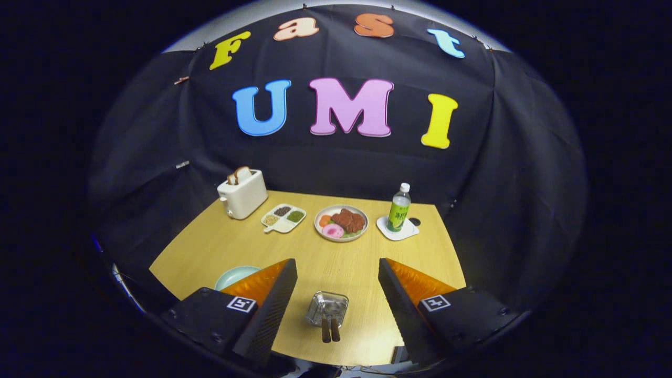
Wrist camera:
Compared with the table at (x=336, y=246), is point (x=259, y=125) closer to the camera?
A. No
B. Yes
A
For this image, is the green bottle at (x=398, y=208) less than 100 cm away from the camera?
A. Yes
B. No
A
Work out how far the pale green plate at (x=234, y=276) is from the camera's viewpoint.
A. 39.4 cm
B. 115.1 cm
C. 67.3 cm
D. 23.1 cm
A
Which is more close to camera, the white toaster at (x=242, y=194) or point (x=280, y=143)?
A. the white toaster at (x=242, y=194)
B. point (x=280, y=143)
A
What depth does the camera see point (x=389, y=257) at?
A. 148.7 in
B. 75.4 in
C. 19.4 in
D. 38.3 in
C
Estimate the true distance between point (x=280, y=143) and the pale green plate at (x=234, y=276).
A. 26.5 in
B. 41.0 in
A
